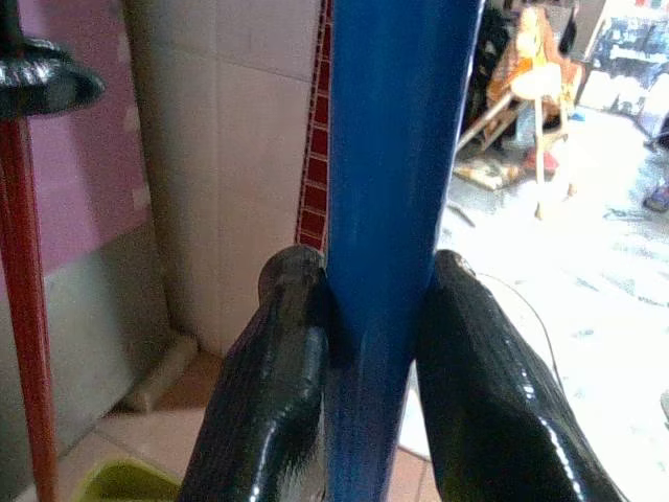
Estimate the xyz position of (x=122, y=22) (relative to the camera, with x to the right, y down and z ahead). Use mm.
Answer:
(-318, -339, 647)

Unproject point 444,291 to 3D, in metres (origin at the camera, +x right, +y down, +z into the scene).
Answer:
(0.020, 0.008, 0.078)

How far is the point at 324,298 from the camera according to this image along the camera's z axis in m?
0.08

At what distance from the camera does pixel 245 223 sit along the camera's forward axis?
0.86 m

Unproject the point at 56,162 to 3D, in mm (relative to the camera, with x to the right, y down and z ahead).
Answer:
(-386, -117, 597)

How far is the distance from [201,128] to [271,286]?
2.621 ft

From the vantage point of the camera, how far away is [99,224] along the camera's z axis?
0.70 m

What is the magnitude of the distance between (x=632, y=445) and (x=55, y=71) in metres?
1.31

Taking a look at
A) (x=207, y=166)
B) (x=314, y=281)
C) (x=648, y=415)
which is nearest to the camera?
(x=314, y=281)

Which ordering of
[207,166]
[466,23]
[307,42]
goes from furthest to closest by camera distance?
1. [207,166]
2. [307,42]
3. [466,23]

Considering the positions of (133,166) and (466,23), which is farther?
(133,166)

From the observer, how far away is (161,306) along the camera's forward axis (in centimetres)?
93.1

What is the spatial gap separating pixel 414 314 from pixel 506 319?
0.02m

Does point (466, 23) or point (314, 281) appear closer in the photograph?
point (466, 23)

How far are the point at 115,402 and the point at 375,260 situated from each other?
3.193 feet

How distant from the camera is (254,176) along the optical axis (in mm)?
800

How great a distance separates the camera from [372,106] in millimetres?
62

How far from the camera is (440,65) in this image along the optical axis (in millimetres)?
60

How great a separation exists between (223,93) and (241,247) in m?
0.31

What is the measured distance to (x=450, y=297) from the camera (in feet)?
0.25

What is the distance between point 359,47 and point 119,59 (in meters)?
0.73

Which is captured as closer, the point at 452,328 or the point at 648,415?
the point at 452,328

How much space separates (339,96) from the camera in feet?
0.21
